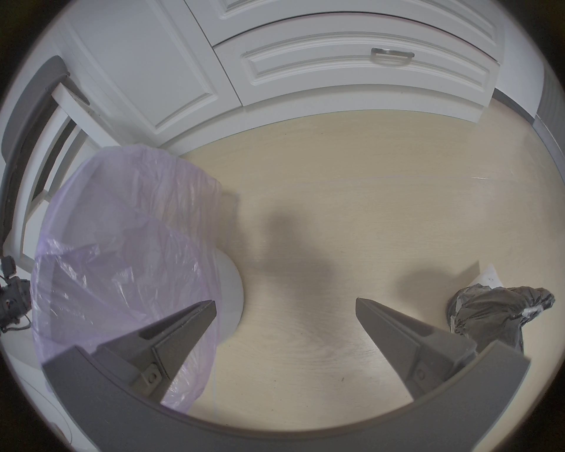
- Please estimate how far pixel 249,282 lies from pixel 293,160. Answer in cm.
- 26.6 centimeters
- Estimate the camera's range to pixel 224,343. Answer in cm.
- 20.8 centimeters
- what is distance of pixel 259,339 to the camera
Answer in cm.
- 19.9 centimeters
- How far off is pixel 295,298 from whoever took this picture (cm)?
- 21.2 centimeters
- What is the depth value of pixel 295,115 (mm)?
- 387 millimeters
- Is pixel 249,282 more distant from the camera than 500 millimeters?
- No
